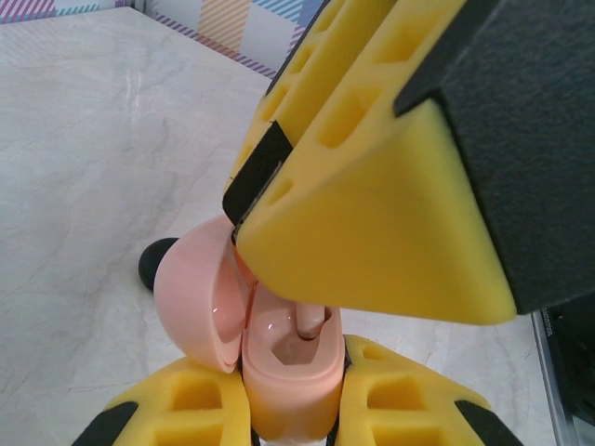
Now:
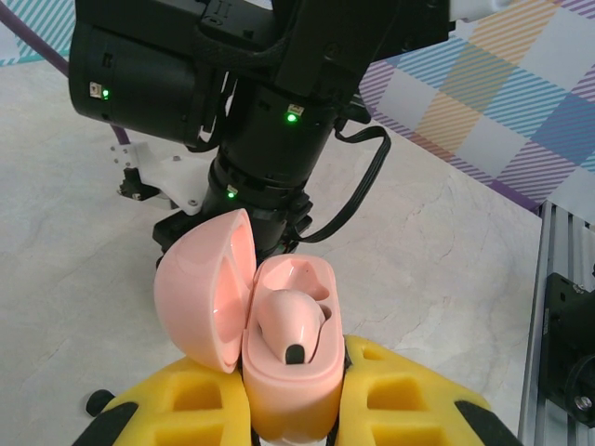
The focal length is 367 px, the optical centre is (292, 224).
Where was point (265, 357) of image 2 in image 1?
moved
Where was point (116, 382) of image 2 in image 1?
out of view
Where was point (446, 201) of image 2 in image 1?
hidden
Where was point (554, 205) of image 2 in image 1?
hidden
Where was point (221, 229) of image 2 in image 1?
moved
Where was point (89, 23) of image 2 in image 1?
moved
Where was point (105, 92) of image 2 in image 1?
moved
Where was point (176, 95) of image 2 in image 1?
moved
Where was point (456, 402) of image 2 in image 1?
on the gripper
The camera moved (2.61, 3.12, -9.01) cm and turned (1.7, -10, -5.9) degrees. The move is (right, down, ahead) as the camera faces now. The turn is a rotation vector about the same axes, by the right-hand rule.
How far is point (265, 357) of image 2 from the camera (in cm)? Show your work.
In image 1: it moved, so can't triangulate
Estimated depth ≈ 6.7 cm
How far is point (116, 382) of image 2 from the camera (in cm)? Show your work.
In image 1: out of view, so can't triangulate
Estimated depth ≈ 25.6 cm
